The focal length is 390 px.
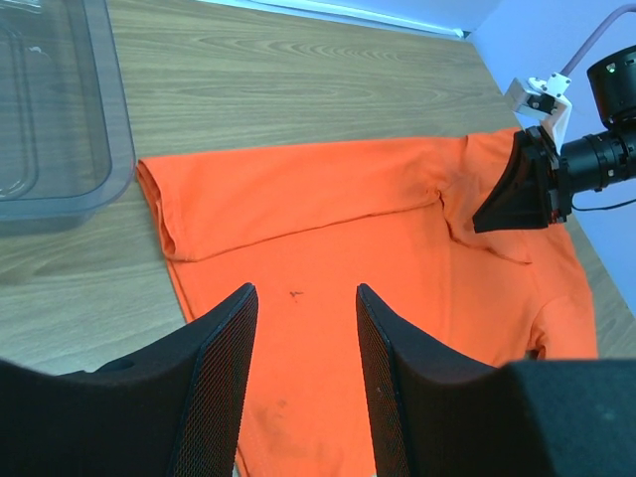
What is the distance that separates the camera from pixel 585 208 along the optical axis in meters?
0.704

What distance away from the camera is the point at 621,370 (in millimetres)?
33

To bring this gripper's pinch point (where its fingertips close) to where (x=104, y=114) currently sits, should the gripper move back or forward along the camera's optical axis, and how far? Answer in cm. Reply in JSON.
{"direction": "forward", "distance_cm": 11.5}

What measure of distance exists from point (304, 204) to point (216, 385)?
33.5cm

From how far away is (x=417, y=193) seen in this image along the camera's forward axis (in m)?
0.508

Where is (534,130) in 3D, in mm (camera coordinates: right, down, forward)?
(231, -123, 417)

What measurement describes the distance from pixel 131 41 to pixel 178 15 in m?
0.077

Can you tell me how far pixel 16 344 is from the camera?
0.262 m

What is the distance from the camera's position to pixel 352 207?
447mm

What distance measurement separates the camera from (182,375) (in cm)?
7.0

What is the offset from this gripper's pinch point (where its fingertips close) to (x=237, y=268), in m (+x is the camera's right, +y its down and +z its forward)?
(-0.071, 0.007, 0.207)

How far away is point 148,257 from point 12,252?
9.2 centimetres

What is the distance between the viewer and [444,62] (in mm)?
706

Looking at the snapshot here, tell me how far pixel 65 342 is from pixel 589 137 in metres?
0.516

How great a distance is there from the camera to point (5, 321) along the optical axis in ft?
0.865

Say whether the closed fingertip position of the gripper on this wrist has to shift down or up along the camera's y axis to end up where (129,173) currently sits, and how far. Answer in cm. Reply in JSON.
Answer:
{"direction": "up", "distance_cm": 6.2}

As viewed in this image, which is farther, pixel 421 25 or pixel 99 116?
pixel 421 25

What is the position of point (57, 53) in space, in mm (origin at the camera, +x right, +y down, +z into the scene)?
(-246, -178, 358)

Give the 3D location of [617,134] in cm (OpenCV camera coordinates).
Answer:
(30.3, -11.2, 39.2)

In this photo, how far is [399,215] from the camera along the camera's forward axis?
19.09 inches

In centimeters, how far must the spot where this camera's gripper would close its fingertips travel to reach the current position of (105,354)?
21.3

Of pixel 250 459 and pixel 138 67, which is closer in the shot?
pixel 250 459

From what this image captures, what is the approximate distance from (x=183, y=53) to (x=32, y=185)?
221mm

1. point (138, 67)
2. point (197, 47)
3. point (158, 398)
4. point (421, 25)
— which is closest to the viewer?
point (158, 398)

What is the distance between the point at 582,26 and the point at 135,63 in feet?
2.411

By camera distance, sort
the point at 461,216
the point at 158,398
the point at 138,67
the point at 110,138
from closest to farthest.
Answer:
the point at 158,398 → the point at 110,138 → the point at 138,67 → the point at 461,216

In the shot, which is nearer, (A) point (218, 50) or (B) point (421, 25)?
(A) point (218, 50)
